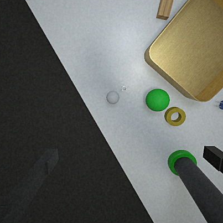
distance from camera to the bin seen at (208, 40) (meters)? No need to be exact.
0.36 meters.

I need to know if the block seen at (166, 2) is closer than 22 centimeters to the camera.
No.

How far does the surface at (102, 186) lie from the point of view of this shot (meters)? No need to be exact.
1.25 meters.

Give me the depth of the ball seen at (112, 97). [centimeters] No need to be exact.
37 centimeters.

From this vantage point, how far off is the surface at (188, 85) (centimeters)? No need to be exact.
39 centimeters.

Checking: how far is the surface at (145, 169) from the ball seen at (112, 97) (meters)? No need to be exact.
0.29 meters.

